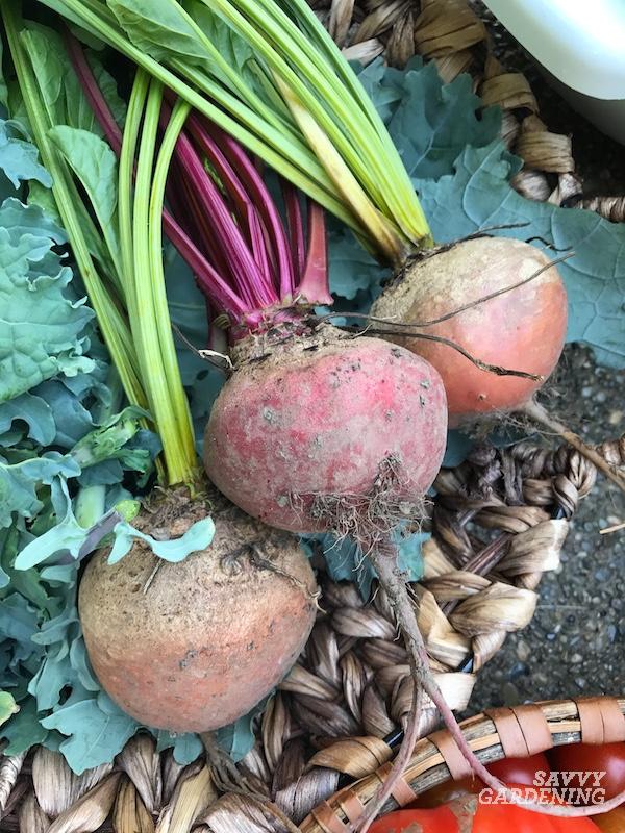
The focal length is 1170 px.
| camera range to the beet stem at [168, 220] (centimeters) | 39 |
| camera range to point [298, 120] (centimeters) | 38 |
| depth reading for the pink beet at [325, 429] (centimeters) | 34 |
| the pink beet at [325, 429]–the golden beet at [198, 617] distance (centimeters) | 7 |
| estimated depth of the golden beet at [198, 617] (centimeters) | 35 |
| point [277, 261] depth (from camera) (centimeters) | 38 |
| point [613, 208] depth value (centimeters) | 41 |
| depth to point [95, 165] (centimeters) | 38 |
